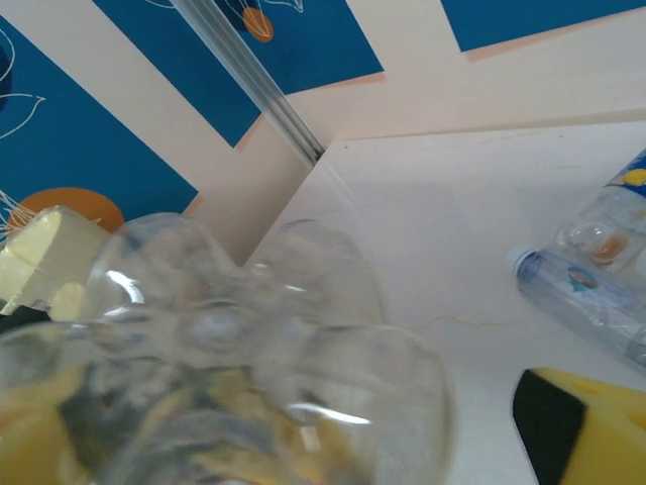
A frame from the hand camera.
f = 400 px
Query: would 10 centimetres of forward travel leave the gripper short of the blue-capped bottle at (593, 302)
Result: Yep.
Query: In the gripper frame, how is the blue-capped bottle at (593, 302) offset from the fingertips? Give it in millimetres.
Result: 220 millimetres to the right, then 116 millimetres down, then 199 millimetres forward.
